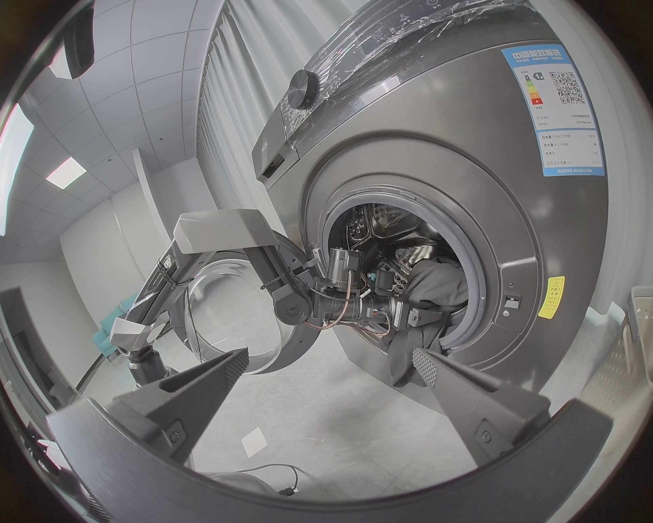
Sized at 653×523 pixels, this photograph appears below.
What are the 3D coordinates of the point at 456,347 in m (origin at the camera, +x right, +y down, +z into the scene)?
(0.219, 0.144, 0.236)

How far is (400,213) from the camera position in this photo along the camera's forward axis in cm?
51.9

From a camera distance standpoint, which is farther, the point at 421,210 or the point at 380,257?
the point at 380,257

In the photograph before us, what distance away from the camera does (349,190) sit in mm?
259

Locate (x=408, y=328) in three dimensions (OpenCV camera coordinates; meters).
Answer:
(0.144, 0.119, 0.283)

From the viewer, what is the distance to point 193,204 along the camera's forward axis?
3224 millimetres

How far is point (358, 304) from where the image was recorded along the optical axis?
0.945ft

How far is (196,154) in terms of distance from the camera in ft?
10.01

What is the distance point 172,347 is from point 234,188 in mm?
2083

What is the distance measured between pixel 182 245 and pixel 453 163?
341 millimetres

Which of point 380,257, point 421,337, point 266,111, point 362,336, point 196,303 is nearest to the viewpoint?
point 421,337

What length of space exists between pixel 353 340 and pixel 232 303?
37.7 cm

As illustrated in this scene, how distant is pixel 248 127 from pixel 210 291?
1.49m

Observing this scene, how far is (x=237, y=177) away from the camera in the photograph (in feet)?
6.08

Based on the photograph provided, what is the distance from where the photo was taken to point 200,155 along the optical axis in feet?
9.37

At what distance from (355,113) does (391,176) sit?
8.8 cm

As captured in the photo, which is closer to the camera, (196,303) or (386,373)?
(196,303)

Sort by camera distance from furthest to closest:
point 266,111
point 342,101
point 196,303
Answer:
1. point 266,111
2. point 196,303
3. point 342,101

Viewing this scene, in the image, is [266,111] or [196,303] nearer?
[196,303]

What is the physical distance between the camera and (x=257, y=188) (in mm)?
1593

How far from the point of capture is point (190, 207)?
320.0 cm

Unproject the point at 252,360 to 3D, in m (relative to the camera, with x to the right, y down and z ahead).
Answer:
(-0.217, 0.292, 0.456)

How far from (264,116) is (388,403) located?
5.563ft
